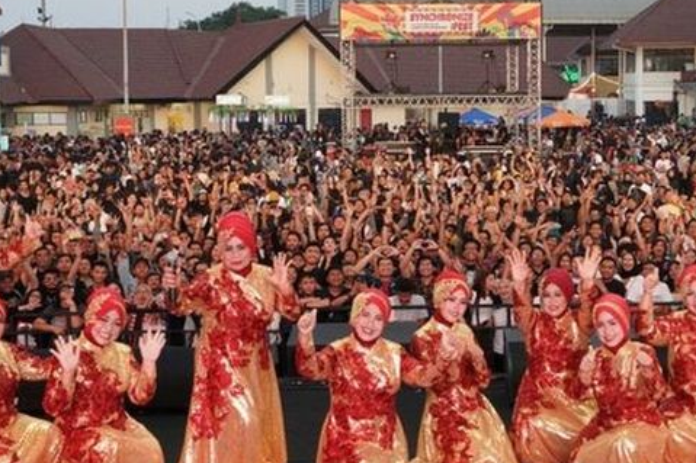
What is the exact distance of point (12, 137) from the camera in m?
36.8

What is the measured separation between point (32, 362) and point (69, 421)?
385 millimetres

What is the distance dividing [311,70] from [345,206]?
30803mm

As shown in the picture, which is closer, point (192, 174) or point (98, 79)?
point (192, 174)

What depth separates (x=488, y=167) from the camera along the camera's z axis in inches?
897

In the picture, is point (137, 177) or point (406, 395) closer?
point (406, 395)

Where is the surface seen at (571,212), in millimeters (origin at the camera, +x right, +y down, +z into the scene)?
(2875, -242, 14196)

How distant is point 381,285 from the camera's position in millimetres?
9774

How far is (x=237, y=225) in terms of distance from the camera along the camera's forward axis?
6.28 metres

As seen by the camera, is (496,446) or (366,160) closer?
(496,446)

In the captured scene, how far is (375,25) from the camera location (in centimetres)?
2991

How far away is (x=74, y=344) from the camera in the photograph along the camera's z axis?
6124 millimetres

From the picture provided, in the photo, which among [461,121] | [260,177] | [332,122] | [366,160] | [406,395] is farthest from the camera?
[332,122]

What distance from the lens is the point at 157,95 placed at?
42.6 m

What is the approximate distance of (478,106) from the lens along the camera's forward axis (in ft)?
117

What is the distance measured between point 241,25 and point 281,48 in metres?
4.03

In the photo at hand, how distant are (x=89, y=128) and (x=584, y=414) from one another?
37.1 m

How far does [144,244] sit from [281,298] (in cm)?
590

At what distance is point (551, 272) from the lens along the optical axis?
266 inches

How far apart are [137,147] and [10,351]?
841 inches

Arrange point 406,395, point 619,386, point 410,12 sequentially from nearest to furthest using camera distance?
point 619,386, point 406,395, point 410,12

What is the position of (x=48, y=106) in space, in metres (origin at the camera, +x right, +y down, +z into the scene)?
(-10.61, -4.45, 40.26)

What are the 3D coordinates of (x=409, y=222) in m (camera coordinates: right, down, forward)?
(0.75, -0.11, 13.76)
